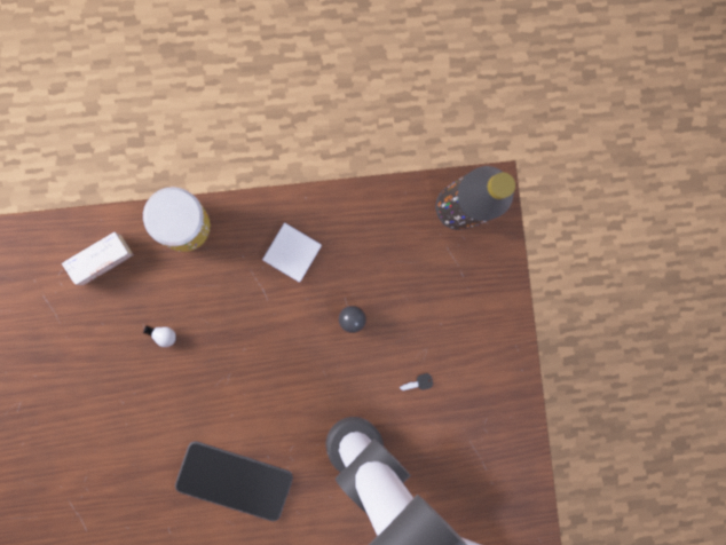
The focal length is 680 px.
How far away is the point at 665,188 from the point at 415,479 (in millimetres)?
1364

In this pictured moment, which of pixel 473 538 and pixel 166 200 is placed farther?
pixel 473 538

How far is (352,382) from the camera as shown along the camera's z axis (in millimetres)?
978

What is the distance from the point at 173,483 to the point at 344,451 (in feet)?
0.837

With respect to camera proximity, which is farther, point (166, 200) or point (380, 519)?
point (166, 200)

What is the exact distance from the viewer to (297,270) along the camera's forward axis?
0.965 metres

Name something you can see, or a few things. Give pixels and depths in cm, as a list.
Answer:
- box (97, 259): 89.9 cm
- can (176, 219): 84.5 cm
- bulb (160, 336): 91.7 cm
- tile (292, 252): 96.5 cm

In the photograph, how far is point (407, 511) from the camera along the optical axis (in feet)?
1.796

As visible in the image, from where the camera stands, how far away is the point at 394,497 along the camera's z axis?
24.64 inches

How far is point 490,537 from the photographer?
3.270 ft

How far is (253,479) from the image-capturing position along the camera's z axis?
94.4 centimetres

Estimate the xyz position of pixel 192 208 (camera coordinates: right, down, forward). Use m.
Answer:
(-0.215, -0.080, 0.848)

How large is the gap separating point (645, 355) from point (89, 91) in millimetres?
1676

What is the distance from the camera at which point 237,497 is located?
3.083 feet

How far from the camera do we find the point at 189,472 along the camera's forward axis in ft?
3.057

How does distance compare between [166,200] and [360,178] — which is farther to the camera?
[360,178]

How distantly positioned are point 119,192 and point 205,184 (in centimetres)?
22.3

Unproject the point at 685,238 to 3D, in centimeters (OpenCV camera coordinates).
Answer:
(91.4, -9.5, 196.7)
